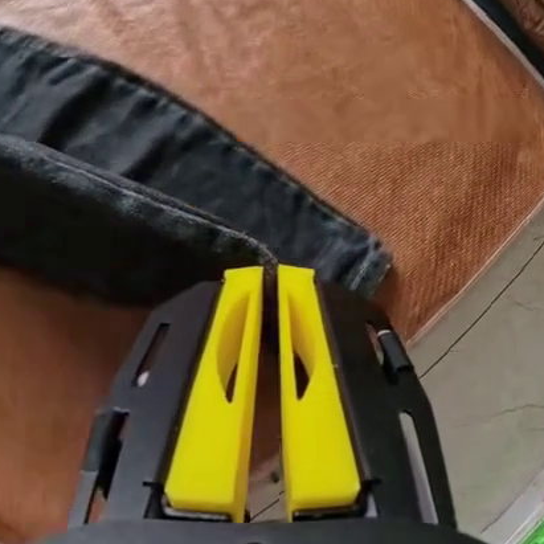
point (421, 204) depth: 0.388 meters
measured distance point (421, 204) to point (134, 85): 0.336 meters
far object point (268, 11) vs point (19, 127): point (268, 11)
